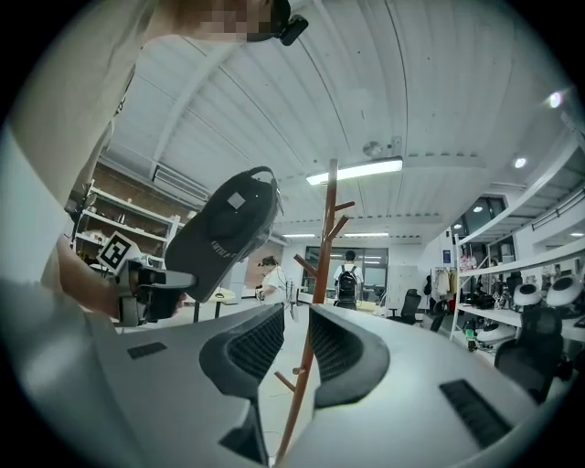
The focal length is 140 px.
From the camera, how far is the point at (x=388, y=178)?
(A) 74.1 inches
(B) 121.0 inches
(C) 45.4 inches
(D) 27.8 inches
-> A
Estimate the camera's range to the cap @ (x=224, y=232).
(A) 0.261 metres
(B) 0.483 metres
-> A
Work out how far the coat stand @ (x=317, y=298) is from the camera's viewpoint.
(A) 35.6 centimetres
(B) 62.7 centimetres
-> A
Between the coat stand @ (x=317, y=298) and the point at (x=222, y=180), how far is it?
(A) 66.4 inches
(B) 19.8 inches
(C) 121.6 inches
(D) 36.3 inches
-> C
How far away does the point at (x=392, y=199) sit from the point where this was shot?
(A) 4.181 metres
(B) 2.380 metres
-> B
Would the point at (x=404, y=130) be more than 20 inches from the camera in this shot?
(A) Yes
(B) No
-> A
